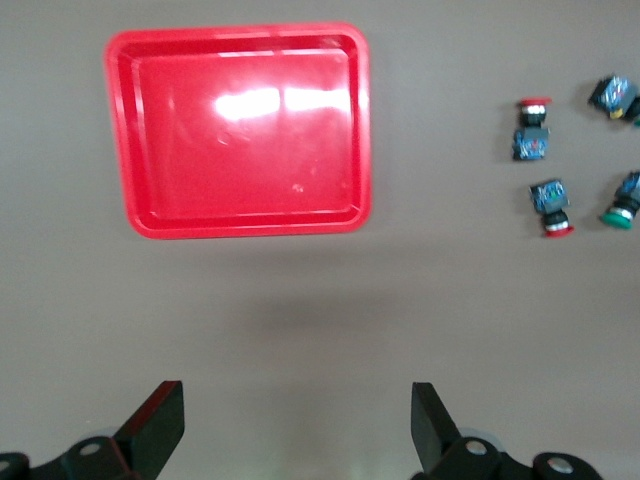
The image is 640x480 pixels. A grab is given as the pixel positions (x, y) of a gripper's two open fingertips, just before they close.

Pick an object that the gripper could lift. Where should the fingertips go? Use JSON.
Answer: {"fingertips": [[526, 229], [571, 190]]}

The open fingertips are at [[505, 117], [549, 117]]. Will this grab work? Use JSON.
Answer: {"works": true}

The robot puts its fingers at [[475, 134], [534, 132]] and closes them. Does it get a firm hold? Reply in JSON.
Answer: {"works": false, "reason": "finger_hits_object"}

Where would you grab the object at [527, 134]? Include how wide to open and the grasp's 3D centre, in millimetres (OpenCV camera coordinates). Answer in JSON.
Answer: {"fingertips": [[525, 163], [531, 95]], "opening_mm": 89, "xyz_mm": [279, -155, 524]}

